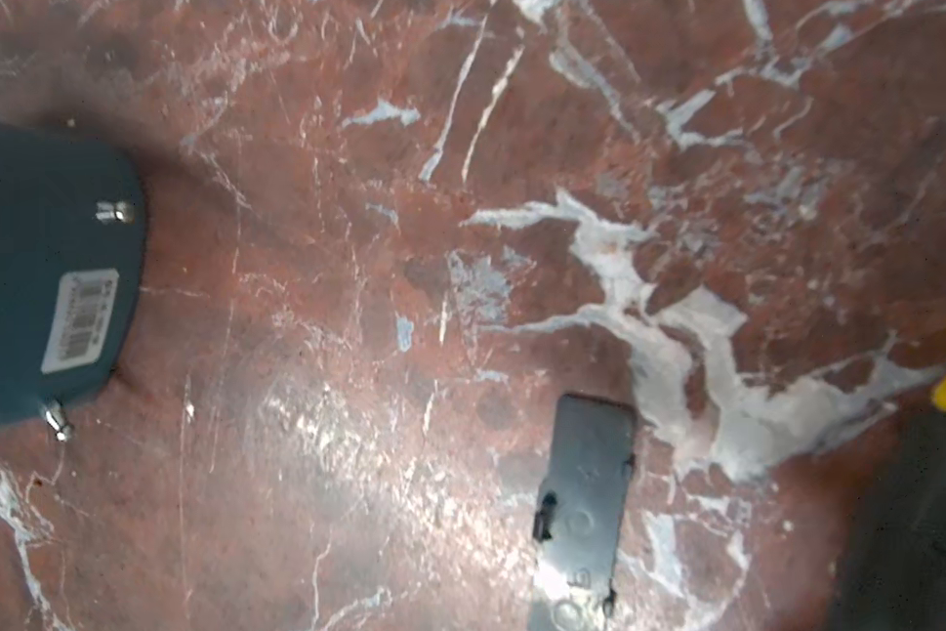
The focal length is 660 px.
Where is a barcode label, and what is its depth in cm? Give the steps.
Pixel: (84, 298)
Edge pixels: (70, 368), (91, 271)
Size in the image = sqrt((91 - 70)**2 + (368 - 271)**2) = 99 px
Real size ~ 2.9 cm
Depth = focal length * real size / size in the image = 660 * 2.9 / 99 = 19.3 cm
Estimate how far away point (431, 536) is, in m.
0.173
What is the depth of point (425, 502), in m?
0.173
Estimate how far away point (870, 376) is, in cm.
13.0
